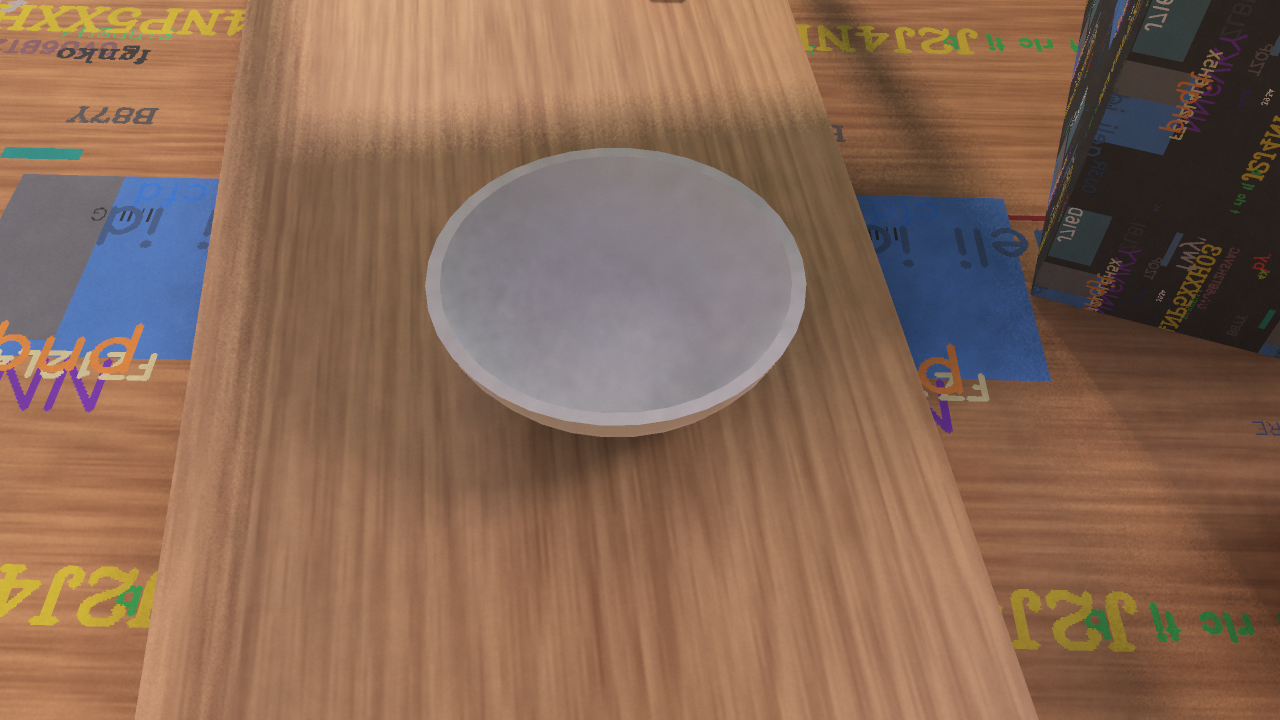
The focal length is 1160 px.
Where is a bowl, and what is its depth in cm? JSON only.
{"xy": [615, 290], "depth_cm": 27.0}
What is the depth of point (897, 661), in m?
0.217
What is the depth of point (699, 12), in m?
0.348
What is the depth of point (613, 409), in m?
0.247
